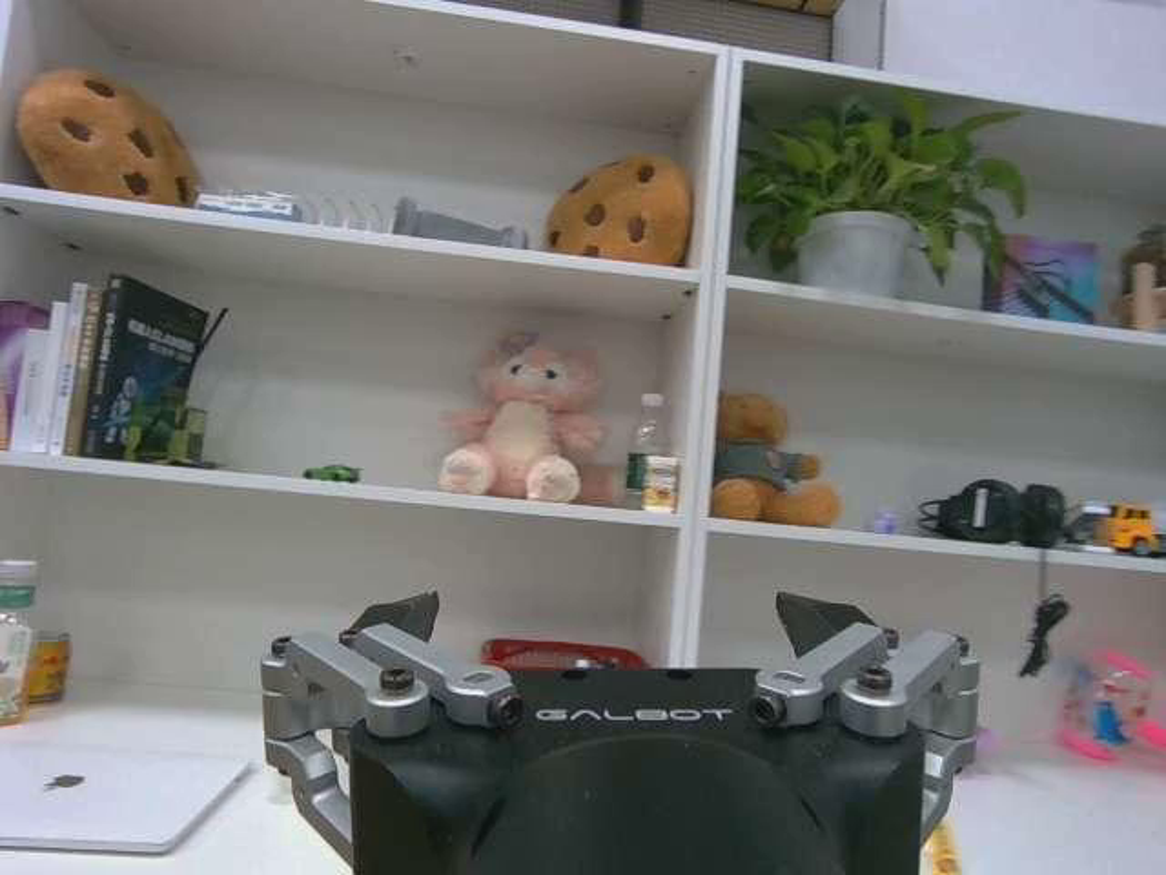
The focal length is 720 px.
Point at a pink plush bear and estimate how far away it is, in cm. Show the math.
Position in the image: (529, 438)
Edges: (478, 410), (601, 434)
Apparent span = √((601 − 478)² + (434 − 410)²) = 125 px
Physical span ≈ 19.7 cm
Distance from the camera = focal length × physical span ÷ apparent span = 720 × 19.7 ÷ 125 = 113.5 cm
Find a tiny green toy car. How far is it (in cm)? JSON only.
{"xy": [330, 473], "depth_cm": 99.7}
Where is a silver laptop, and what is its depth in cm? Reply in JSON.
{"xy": [66, 797], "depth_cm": 70.3}
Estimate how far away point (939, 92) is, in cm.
106.4
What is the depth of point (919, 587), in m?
1.27
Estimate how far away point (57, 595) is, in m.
1.12
